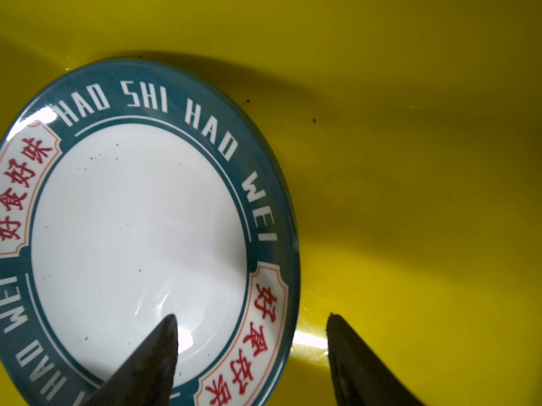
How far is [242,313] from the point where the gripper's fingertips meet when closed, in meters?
0.02

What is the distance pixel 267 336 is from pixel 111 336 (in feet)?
0.34

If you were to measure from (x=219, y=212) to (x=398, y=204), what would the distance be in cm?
10.1

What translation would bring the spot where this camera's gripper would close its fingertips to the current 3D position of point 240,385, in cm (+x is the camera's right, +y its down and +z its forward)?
(-0.7, 3.4, 1.6)

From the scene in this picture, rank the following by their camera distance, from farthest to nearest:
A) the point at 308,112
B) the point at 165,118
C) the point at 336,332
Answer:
1. the point at 308,112
2. the point at 165,118
3. the point at 336,332

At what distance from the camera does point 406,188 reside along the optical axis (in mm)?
134

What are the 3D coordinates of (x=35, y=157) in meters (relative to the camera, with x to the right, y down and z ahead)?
(-0.146, -0.027, 0.130)

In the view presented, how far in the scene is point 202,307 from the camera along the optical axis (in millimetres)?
125

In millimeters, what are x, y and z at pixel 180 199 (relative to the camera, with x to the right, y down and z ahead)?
(-52, -2, 125)

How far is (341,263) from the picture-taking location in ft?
0.47

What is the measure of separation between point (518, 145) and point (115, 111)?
0.704 ft

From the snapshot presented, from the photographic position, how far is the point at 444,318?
135 mm

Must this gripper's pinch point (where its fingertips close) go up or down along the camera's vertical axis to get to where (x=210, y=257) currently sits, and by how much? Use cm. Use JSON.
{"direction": "up", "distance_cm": 2.1}

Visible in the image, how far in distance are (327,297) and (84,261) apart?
155mm

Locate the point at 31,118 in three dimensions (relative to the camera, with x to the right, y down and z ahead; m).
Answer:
(-0.140, -0.046, 0.122)

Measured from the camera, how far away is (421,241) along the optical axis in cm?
13.4

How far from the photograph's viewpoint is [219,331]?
12.2cm

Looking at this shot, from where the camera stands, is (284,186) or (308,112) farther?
(308,112)

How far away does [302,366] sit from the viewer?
150 millimetres

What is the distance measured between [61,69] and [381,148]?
230 millimetres

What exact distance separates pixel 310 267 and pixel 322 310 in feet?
0.09

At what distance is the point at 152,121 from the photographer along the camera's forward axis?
0.12m

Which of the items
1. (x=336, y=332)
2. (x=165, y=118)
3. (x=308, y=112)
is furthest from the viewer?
(x=308, y=112)

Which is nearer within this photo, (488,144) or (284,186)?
(284,186)

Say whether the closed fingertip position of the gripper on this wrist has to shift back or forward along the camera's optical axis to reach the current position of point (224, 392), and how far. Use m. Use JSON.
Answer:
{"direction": "forward", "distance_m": 0.019}

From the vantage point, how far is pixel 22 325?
134 millimetres

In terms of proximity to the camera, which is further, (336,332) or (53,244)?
(53,244)
